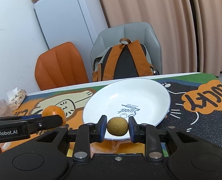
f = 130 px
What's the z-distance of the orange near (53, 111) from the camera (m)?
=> Around 0.179 meters.
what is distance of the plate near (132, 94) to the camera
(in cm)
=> It's roughly 34.9 centimeters from the lens.
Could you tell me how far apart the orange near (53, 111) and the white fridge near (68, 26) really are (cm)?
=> Best guess: 103.4 centimeters.
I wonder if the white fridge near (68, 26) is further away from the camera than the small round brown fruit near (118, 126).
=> Yes.
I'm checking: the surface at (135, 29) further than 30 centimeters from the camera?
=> Yes.
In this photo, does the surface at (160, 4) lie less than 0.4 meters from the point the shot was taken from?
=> No.
